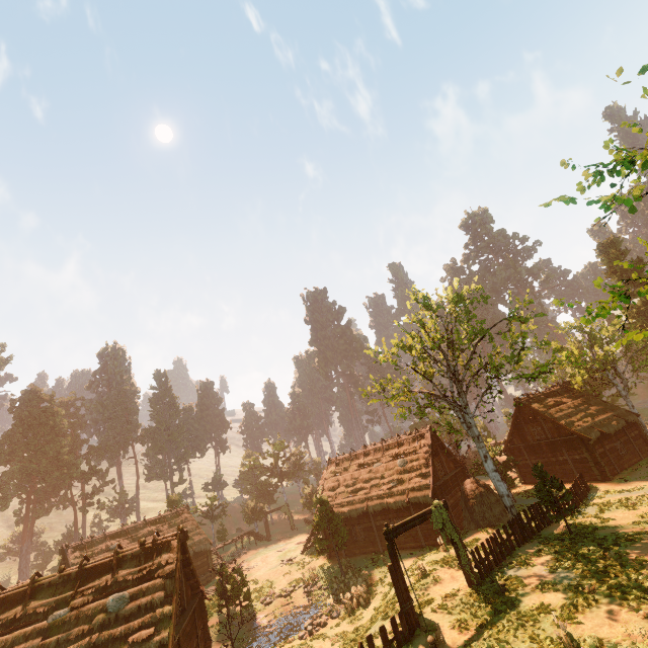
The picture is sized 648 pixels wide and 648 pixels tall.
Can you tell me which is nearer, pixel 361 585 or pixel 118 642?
pixel 118 642

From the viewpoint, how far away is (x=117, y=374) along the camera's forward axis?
7794 centimetres

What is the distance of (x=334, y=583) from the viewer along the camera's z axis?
23.9 metres

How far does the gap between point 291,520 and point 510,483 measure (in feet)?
109

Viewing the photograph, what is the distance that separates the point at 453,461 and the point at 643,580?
19809 mm

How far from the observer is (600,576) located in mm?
12398

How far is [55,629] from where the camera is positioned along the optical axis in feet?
50.4

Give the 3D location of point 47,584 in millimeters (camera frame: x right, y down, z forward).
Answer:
(-14650, 13793, 17141)

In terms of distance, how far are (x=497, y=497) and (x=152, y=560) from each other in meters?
22.8

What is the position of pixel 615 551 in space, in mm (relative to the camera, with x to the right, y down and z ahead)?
(12431, 9707, 13836)

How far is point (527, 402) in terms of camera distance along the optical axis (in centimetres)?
3209

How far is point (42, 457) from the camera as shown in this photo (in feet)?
171

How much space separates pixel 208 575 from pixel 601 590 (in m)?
36.5

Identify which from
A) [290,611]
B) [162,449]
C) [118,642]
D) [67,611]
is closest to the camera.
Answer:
[118,642]

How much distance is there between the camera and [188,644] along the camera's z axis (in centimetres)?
1728

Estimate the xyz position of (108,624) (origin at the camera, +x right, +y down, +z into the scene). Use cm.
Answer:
(-1024, 1429, 1542)

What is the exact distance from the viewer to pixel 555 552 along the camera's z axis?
15570mm

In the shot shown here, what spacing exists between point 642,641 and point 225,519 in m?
69.9

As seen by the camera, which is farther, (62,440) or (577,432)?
(62,440)

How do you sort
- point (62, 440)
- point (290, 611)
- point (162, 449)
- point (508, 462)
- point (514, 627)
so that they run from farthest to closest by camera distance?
point (162, 449)
point (62, 440)
point (508, 462)
point (290, 611)
point (514, 627)

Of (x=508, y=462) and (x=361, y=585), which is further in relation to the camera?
(x=508, y=462)

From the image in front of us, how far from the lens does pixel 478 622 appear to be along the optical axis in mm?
12164

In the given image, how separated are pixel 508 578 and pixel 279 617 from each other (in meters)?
18.9
